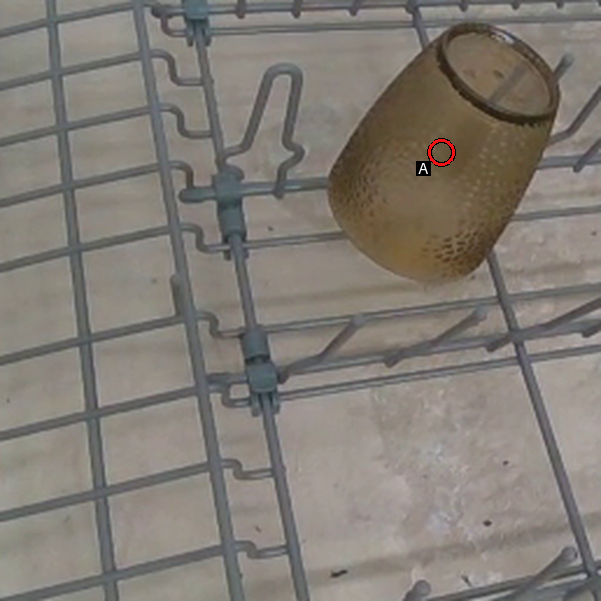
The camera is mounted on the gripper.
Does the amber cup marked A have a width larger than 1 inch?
yes
